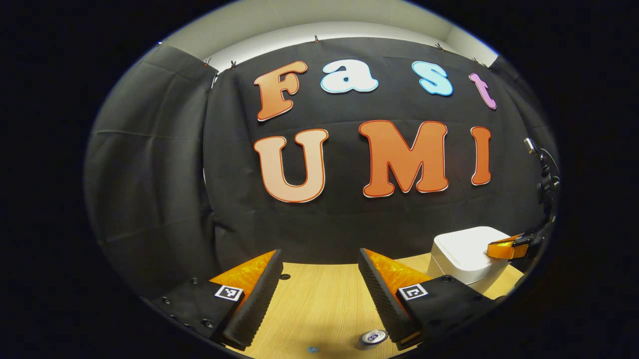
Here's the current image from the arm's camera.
the surface at (260, 174) or the light wooden tabletop at pixel (319, 299) nearer to camera Answer: the light wooden tabletop at pixel (319, 299)
How far back from the lens is the surface at (388, 254)? Measure in mm. Answer: around 550 millimetres
From the camera's point of view, is the surface at (348, 262) more than 300 millimetres away? Write 1 for yes and 0 for no. Answer: 1
dist the surface at (240, 276) to the light wooden tabletop at pixel (319, 299)? Measure in mm. Answer: around 464 millimetres
Tell me how far it is between the surface at (311, 213) and the surface at (331, 217). Measure in mm. Answer: around 76 millimetres
What distance separates the surface at (325, 300) from the camera? Measure in mm. Answer: around 381 millimetres
